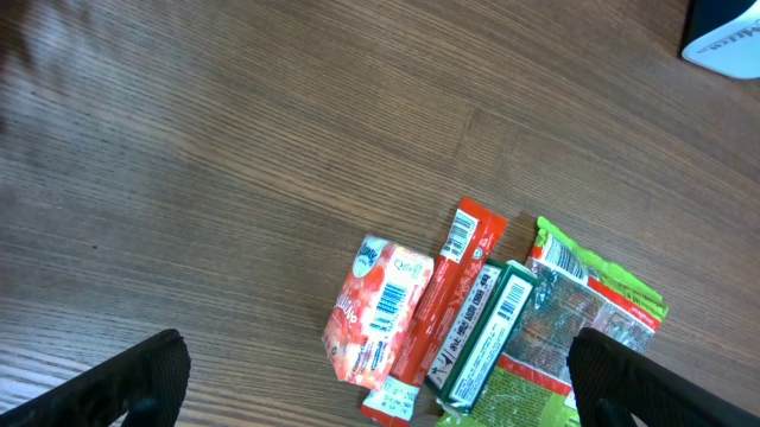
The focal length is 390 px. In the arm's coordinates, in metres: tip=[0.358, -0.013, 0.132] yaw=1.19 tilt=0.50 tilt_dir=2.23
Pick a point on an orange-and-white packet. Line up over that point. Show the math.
Orange-and-white packet: at (392, 271)
Going straight down, the gripper lands at: (316, 262)
Error right in the picture: about 0.032 m
Error up in the picture: about 0.002 m
Picture right, in the arm's axes = (cos(yaw), sin(yaw)) = (cos(1.19), sin(1.19)) = (0.372, 0.928)
Picture up, in the arm's axes = (-sin(yaw), cos(yaw)) = (-0.928, 0.372)
Move = error right * picture right + error up * picture up = 0.032 * (0.372, 0.928) + 0.002 * (-0.928, 0.372) = (0.010, 0.030) m
New position = tip + move = (0.358, -0.013) + (0.010, 0.030) = (0.368, 0.017) m
Length of the move = sqrt(0.010^2 + 0.030^2) = 0.032 m
Lined up before the move (within 0.02 m)? 0.032 >= 0.02, so no
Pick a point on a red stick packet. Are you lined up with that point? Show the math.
Red stick packet: at (479, 225)
Going straight down, the gripper lands at: (316, 262)
Error right in the picture: about 0.105 m
Error up in the picture: about 0.022 m
Picture right, in the arm's axes = (cos(yaw), sin(yaw)) = (cos(1.19), sin(1.19)) = (0.372, 0.928)
Picture up, in the arm's axes = (-sin(yaw), cos(yaw)) = (-0.928, 0.372)
Move = error right * picture right + error up * picture up = 0.105 * (0.372, 0.928) + 0.022 * (-0.928, 0.372) = (0.019, 0.106) m
New position = tip + move = (0.358, -0.013) + (0.019, 0.106) = (0.377, 0.093) m
Length of the move = sqrt(0.019^2 + 0.106^2) = 0.108 m
Lined up (within 0.02 m)? 0.108 >= 0.02, so no
